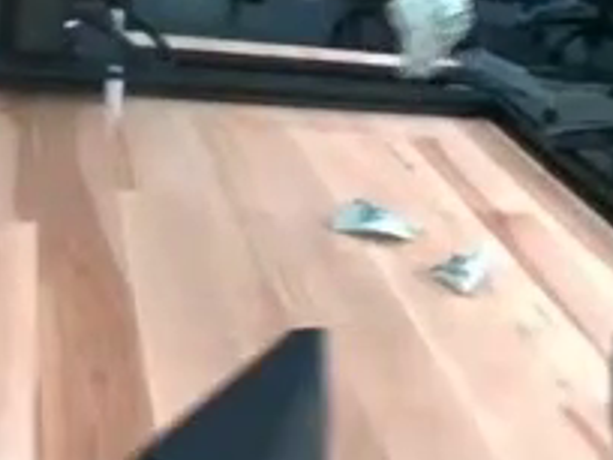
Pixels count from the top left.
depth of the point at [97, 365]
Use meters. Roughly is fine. About 0.41 meters
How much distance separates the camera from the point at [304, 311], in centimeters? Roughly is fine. About 48 centimeters
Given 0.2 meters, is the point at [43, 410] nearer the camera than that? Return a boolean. False
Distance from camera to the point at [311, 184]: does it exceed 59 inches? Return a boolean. False
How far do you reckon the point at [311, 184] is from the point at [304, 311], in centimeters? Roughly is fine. About 16 centimeters
